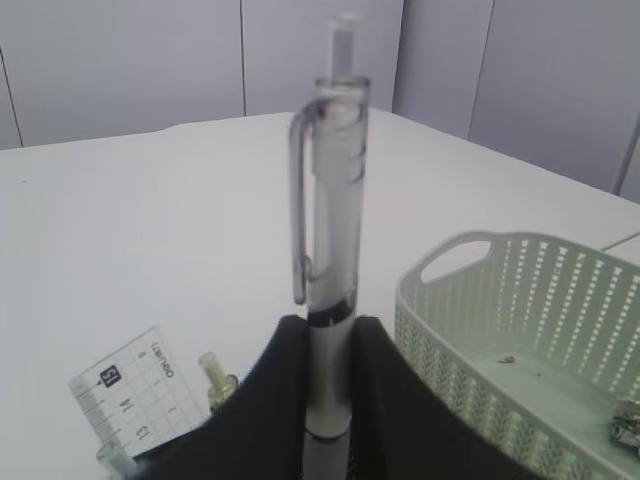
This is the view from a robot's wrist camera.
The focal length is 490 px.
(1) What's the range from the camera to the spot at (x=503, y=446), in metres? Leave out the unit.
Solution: 0.209
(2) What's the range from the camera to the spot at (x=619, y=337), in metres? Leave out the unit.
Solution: 0.309
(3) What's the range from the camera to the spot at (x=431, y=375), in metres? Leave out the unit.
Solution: 0.239
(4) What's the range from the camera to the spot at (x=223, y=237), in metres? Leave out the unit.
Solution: 0.493
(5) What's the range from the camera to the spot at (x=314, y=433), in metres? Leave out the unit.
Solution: 0.115
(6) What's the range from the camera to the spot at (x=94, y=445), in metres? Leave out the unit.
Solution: 0.275
